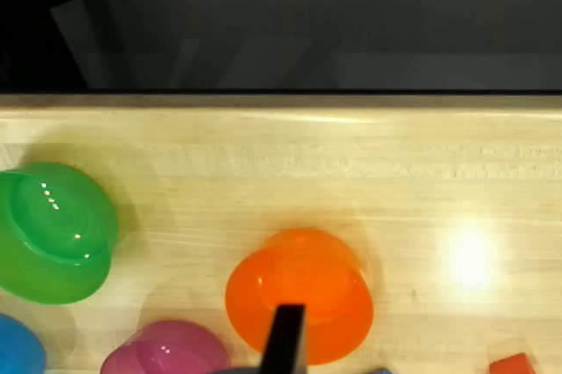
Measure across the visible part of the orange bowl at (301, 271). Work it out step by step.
Actual size ≈ 11.0 cm
Opposite edges: (259, 249), (345, 354)
Size in the image = √((345 − 259)² + (354 − 249)²) = 136 px
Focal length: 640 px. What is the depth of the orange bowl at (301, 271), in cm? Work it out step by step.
Depth = focal length × actual size ÷ size in the image = 640 × 11.0 ÷ 136 = 51.8 cm
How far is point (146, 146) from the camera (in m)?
0.49
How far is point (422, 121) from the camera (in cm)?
46.6
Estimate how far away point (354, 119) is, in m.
0.47
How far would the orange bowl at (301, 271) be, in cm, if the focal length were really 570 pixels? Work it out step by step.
Depth = focal length × actual size ÷ size in the image = 570 × 11.0 ÷ 136 = 46.1 cm
